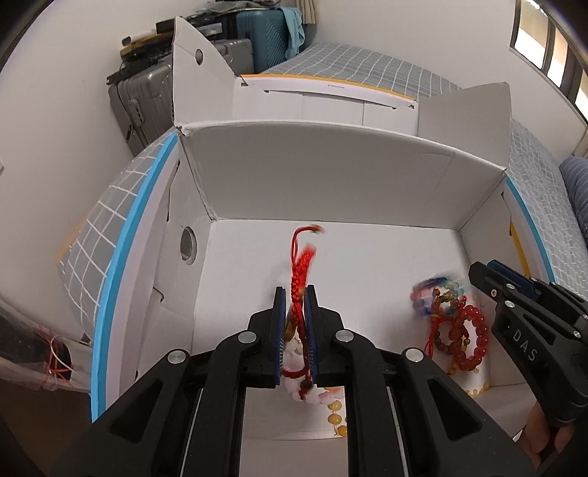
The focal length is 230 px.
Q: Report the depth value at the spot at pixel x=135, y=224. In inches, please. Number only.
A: 4.0
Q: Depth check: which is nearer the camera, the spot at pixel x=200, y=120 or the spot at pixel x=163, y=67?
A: spot at pixel x=200, y=120
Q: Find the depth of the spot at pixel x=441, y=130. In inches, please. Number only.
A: 10.9
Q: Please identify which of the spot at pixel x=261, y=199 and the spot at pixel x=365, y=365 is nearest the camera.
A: spot at pixel x=365, y=365
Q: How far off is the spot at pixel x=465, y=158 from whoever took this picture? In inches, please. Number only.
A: 6.2
